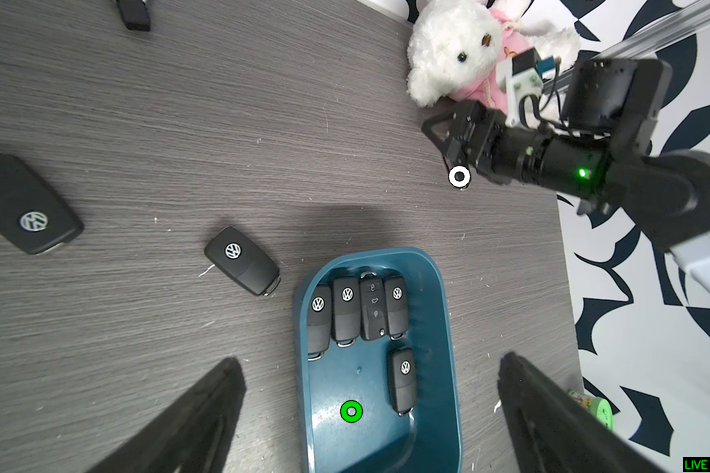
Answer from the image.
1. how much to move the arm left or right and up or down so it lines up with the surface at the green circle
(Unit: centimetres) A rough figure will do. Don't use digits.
left: two centimetres; down: twenty-two centimetres
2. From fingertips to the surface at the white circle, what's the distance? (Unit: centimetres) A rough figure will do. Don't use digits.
thirty centimetres
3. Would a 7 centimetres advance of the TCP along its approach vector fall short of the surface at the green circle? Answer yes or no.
yes
